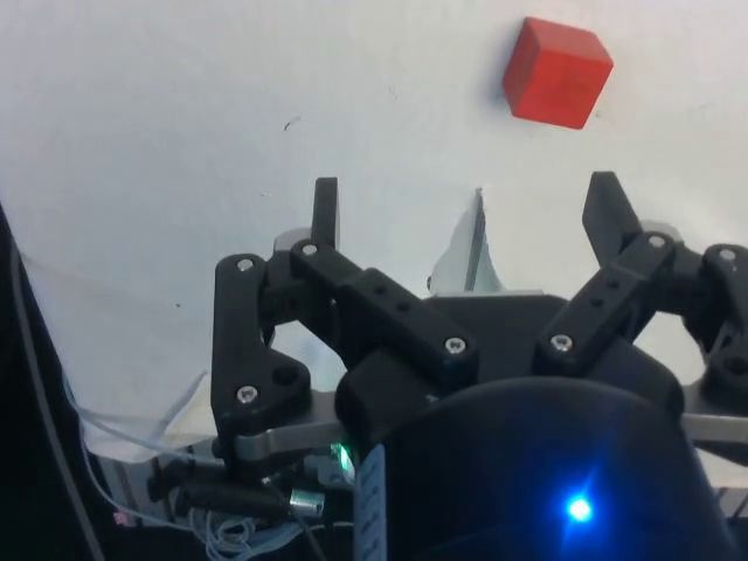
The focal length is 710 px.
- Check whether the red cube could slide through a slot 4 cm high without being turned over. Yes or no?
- No.
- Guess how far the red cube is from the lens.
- About 44.9 cm.
